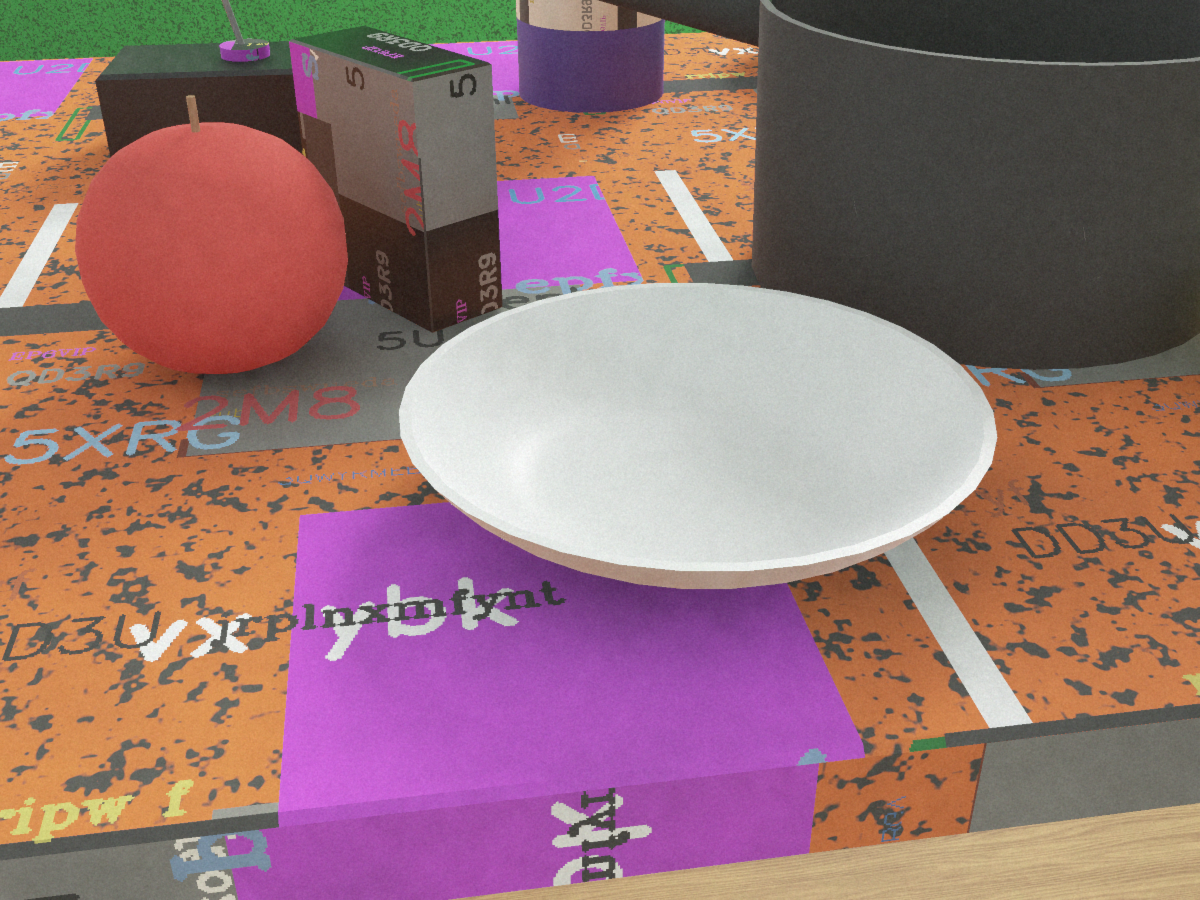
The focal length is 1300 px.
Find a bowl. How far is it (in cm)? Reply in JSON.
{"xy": [697, 433], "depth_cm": 36.5}
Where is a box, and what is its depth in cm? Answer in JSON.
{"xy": [406, 168], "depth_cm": 40.7}
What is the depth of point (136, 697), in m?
0.277
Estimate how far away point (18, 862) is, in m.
0.242
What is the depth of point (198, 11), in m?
3.413
